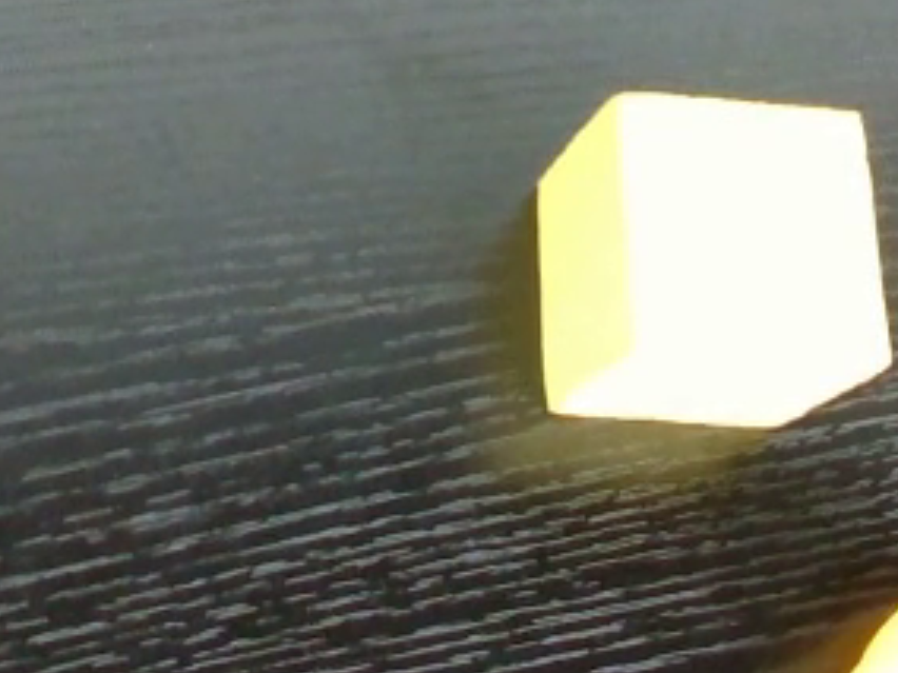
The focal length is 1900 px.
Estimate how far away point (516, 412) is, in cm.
27.8
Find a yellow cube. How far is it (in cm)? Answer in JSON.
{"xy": [709, 244], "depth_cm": 25.4}
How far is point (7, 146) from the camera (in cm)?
27.7
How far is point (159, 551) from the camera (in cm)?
25.9
